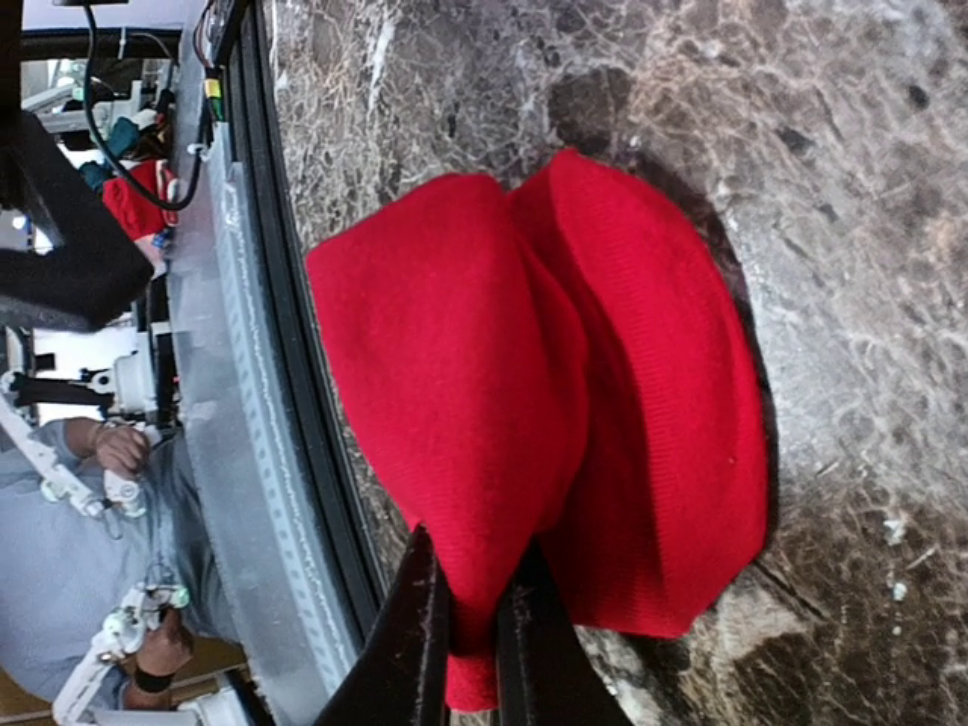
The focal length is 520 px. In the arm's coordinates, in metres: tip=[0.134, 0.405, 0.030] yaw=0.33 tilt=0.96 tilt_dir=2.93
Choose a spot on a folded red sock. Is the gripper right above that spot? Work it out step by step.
Folded red sock: at (560, 409)
Spot straight below the gripper: (560, 513)
Error right in the picture ≈ 0.011 m
Error up in the picture ≈ 0.025 m
Picture right, in the arm's axes = (cos(yaw), sin(yaw)) = (cos(0.33), sin(0.33)) = (0.946, 0.324)
Picture up, in the arm's axes = (-sin(yaw), cos(yaw)) = (-0.324, 0.946)
Move = error right × picture right + error up × picture up = 0.011 × (0.946, 0.324) + 0.025 × (-0.324, 0.946) = (0.002, 0.027) m
Target = tip + move = (0.134, 0.405) + (0.002, 0.027) = (0.136, 0.432) m
Length of the move = √(0.002² + 0.027²) = 0.027 m
Lined up (within 0.02 m)? 0.027 ≥ 0.02, so no
